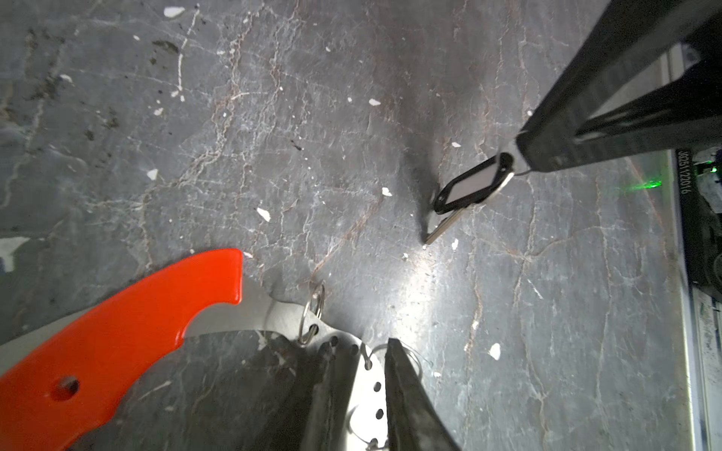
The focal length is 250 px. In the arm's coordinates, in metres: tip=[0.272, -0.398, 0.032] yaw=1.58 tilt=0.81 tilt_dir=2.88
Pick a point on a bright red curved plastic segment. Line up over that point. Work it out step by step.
Bright red curved plastic segment: pixel (64, 389)
Spot straight below the gripper: (347, 351)
Error right in the image ≈ -0.092 m
Error up in the image ≈ -0.005 m
Image right, in the arm's axes = (cos(yaw), sin(yaw)) = (cos(1.58), sin(1.58)) = (-0.009, 1.000)
Image up, in the arm's axes = (-sin(yaw), cos(yaw)) = (-1.000, -0.009)
Move = error right × image right + error up × image up = -0.092 × (-0.009, 1.000) + (-0.005) × (-1.000, -0.009) = (0.006, -0.092) m
Goal = tip + move = (0.272, -0.398) + (0.006, -0.092) = (0.278, -0.490) m
Length of the move = √(0.006² + (-0.092)²) = 0.092 m
Lined up already (within 0.02 m)? 0.092 ≥ 0.02, so no
